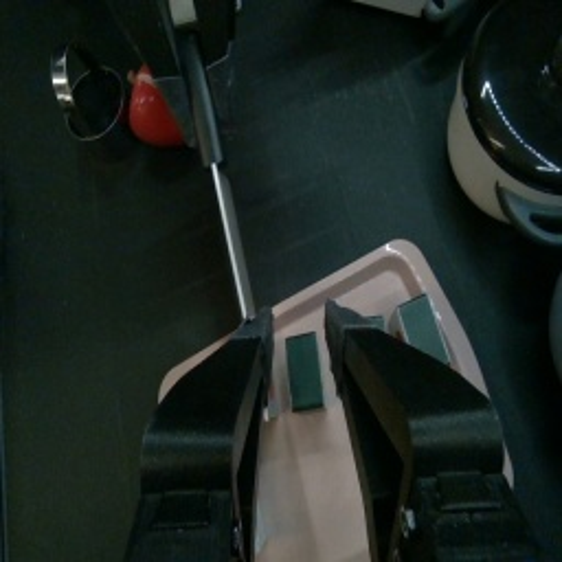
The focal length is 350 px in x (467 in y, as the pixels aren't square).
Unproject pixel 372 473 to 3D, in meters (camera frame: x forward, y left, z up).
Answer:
(0.105, -0.028, -0.044)

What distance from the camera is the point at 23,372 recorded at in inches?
10.82

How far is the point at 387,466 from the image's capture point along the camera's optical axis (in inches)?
4.19

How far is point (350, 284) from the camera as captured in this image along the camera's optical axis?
0.242 m

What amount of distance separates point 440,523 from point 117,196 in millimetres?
304

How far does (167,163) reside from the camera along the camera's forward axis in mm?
297

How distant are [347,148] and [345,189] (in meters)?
0.028

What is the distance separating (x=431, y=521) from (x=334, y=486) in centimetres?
16.2

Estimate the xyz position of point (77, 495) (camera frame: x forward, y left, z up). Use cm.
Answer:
(24.5, 14.6, -11.5)

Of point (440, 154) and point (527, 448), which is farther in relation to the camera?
point (440, 154)

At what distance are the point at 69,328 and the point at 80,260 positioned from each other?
0.144 ft

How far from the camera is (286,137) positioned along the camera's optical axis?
0.931 feet

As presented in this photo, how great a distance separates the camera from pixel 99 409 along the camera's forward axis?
0.842 ft

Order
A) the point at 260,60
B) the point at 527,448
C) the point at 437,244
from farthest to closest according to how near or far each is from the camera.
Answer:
the point at 260,60 > the point at 437,244 > the point at 527,448

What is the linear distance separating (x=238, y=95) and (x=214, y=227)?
0.096m

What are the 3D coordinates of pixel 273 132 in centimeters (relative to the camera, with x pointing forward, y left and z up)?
(28.7, 0.6, 9.3)

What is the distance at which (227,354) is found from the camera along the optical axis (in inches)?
4.02

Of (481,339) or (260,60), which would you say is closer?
(481,339)

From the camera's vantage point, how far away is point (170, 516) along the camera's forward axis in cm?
6.9

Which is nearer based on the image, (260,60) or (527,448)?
(527,448)

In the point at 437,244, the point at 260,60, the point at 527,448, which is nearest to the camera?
the point at 527,448

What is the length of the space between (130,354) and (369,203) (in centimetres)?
20.1

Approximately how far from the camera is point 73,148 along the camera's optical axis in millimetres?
320
